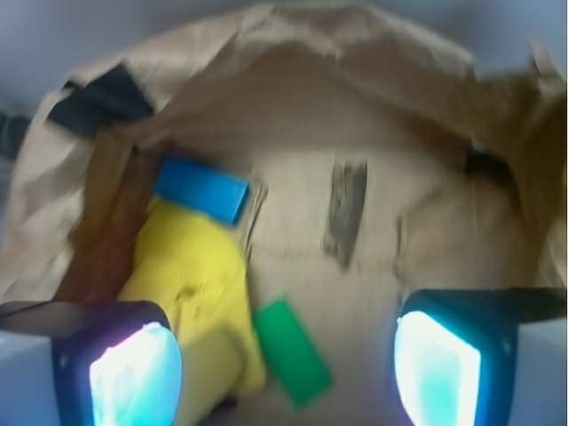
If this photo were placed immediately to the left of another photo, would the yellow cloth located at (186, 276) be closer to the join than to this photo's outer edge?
no
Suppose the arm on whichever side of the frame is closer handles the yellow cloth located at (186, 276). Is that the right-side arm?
no
